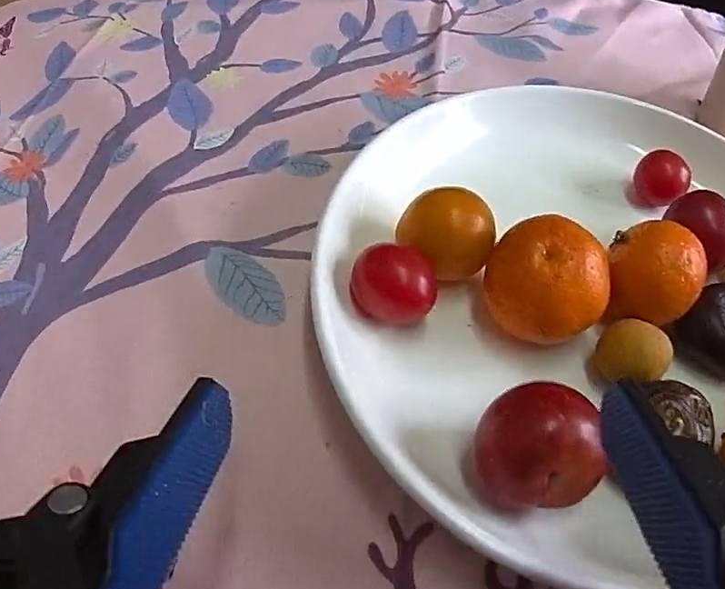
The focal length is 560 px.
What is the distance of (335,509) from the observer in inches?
6.82

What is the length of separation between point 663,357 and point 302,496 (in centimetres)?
13.3

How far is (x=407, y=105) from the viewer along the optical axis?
0.311 meters

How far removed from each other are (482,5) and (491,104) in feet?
0.640

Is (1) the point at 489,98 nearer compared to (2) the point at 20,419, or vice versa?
(2) the point at 20,419

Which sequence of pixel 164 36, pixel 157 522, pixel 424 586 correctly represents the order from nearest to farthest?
pixel 157 522 → pixel 424 586 → pixel 164 36

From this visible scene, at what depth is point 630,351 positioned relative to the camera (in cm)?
18.0

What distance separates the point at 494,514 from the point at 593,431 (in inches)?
1.47

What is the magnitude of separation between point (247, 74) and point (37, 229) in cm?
16.3

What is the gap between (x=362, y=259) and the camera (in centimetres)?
19.5

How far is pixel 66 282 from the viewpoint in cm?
22.6

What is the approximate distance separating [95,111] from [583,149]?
284mm

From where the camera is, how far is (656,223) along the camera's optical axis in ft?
0.628

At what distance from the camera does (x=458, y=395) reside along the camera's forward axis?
19.4 centimetres

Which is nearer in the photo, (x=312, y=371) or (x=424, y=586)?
(x=424, y=586)

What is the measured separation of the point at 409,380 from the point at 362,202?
74mm

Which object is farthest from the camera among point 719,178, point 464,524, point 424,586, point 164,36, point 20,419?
point 164,36

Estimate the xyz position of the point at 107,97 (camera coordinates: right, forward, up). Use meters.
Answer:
(-0.161, 0.307, 0.117)

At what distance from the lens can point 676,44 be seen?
388mm

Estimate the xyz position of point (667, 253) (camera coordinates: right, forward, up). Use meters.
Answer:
(0.112, 0.184, 0.014)

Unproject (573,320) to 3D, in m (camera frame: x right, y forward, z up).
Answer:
(0.072, 0.184, -0.010)

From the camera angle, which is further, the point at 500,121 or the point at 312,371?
the point at 500,121

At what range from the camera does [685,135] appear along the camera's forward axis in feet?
0.858
